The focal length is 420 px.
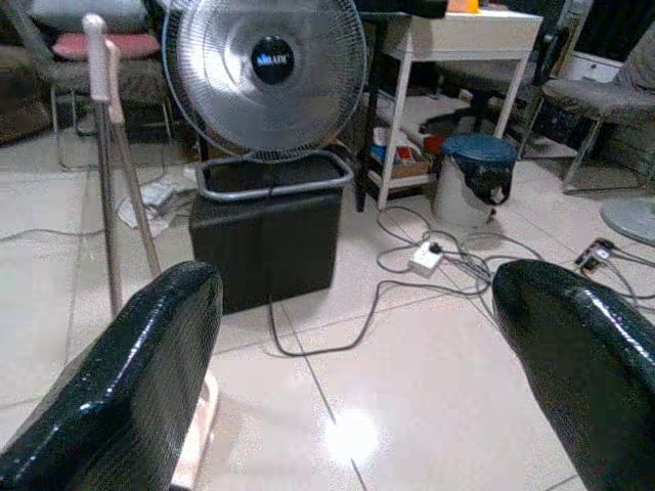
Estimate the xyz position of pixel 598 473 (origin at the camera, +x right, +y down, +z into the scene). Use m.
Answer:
(0.047, 0.041, 0.073)

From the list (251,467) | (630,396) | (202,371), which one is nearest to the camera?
(630,396)

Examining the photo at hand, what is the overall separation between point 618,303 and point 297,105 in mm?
1004

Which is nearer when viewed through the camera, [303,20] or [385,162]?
[303,20]

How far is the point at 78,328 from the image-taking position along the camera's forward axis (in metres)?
1.10

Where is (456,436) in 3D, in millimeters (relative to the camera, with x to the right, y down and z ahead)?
(292, 442, 937)

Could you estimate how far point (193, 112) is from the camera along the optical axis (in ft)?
3.25

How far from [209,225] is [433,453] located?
0.72 metres

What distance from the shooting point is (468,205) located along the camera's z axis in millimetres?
1518

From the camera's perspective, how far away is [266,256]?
110.7 centimetres

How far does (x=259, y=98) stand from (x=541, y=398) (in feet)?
3.23

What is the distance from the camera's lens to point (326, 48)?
1.00m

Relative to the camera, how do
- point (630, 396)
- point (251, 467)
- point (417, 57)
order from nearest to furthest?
point (630, 396) → point (251, 467) → point (417, 57)

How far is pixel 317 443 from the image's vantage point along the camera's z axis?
0.91m

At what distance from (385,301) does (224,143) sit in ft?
2.12

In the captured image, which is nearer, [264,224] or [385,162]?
[264,224]

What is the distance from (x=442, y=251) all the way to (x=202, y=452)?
95.3cm

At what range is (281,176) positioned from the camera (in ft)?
3.74

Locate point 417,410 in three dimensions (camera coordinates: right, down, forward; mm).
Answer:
(211, 402, 980)

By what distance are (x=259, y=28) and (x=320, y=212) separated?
460mm

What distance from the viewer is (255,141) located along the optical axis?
3.353 feet

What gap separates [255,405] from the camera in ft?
3.17

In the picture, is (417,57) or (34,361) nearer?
(34,361)
